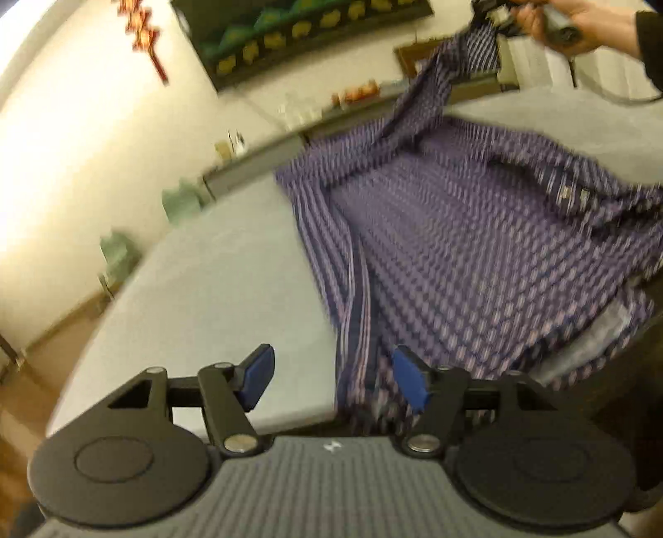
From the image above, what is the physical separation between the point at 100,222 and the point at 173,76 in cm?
127.6

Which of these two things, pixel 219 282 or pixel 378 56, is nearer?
pixel 219 282

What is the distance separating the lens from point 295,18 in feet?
4.051

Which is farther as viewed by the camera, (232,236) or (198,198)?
(198,198)

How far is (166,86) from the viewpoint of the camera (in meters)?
1.447

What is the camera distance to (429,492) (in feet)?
0.156

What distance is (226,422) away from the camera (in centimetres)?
6.5

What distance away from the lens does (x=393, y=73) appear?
1.510 m

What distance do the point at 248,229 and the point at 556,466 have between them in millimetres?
478

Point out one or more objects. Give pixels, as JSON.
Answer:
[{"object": "purple checked shirt", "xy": [456, 248]}, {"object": "grey table", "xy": [206, 289]}]

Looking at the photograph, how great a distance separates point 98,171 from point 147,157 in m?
0.468

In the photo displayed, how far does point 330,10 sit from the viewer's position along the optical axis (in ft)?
3.994

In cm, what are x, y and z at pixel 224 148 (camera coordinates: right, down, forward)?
(-64.4, -76.6, 167.2)

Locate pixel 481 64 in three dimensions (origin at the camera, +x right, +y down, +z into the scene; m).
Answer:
(0.195, -0.276, 0.297)

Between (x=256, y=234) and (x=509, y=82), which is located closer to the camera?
(x=256, y=234)

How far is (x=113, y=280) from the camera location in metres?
1.961

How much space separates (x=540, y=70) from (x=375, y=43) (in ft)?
3.177

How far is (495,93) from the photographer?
1247mm
